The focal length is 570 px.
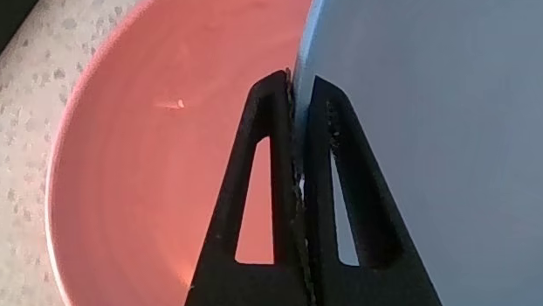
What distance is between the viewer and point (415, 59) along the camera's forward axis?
0.535 feet

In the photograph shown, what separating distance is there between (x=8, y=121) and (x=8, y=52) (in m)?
0.025

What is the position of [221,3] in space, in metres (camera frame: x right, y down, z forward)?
(-0.018, -0.052, 0.194)

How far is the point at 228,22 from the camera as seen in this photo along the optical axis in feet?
0.669

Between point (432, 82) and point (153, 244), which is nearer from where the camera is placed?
point (432, 82)

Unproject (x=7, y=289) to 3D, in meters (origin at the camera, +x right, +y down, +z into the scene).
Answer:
(-0.105, 0.054, 0.221)

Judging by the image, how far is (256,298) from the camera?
0.266 ft

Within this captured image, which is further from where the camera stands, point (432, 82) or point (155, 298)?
point (155, 298)

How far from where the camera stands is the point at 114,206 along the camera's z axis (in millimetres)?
215

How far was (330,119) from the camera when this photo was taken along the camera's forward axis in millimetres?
118

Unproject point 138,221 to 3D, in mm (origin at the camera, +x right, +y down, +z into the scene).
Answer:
(-53, 27, 223)

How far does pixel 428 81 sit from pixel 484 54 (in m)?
0.020

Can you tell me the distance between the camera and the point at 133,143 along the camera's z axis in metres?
0.212

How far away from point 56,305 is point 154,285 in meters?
0.041

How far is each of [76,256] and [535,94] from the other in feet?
0.536

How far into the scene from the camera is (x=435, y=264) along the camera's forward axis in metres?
0.187

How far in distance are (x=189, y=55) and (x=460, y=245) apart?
0.374 ft

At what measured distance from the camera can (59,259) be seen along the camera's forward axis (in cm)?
19.4

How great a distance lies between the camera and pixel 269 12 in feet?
0.683
